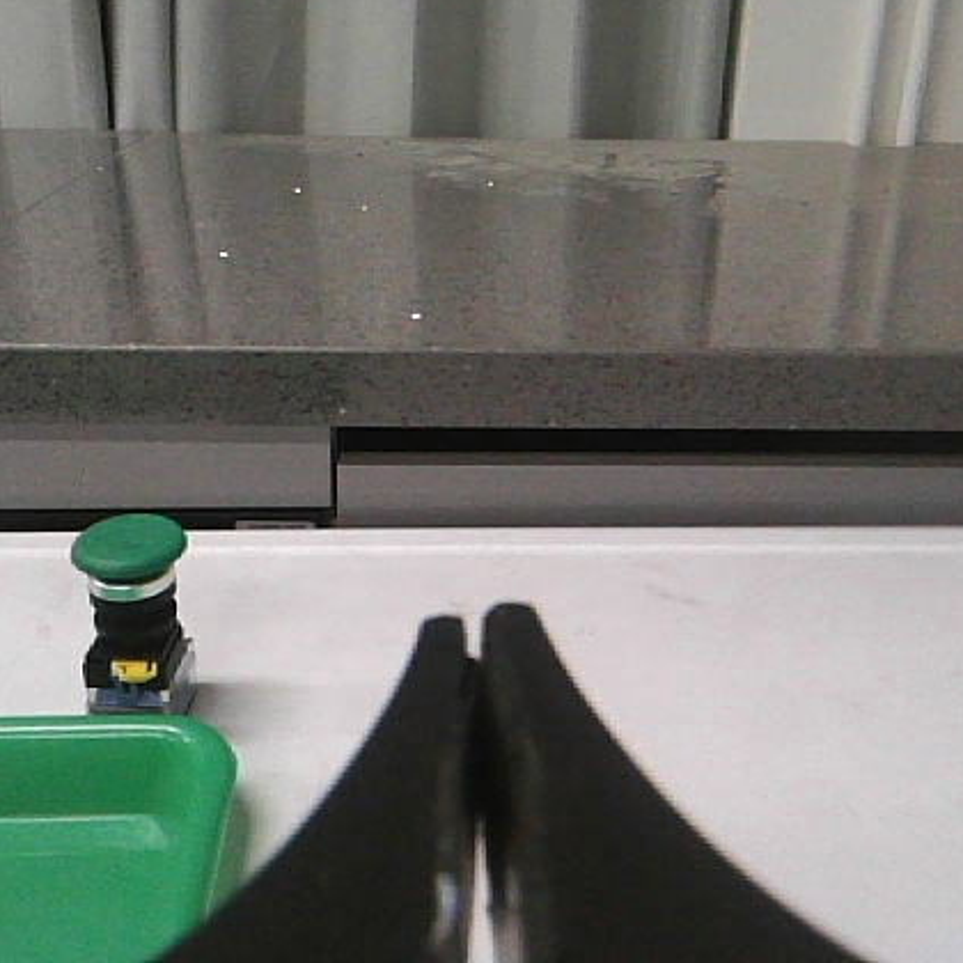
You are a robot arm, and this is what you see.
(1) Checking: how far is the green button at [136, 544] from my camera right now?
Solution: 0.393 m.
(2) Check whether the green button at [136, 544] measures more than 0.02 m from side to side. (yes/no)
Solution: Yes.
